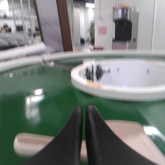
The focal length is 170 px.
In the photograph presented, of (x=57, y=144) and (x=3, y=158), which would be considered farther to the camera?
(x=3, y=158)

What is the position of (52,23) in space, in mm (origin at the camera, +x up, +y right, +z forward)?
(712, -364, 2030)

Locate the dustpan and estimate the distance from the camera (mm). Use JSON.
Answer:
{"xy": [132, 137], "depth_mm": 416}

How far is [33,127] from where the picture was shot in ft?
1.562

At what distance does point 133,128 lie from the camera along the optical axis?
422 mm

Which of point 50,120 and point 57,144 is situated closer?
point 57,144

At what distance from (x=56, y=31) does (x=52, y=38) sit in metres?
0.152

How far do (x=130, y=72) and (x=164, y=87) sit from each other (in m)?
0.538

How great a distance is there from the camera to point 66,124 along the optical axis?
0.101m

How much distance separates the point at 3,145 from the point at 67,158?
402mm

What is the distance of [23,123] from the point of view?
19.49 inches

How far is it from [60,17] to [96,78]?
1112 mm

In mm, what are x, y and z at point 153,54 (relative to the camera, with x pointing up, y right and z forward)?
(261, 665, 1593)

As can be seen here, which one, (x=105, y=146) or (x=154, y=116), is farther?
(x=154, y=116)

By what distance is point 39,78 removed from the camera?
0.919 meters

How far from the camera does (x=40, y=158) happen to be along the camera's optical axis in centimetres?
6.9

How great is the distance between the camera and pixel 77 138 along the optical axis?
86 mm

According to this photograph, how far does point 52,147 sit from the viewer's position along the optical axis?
77 millimetres
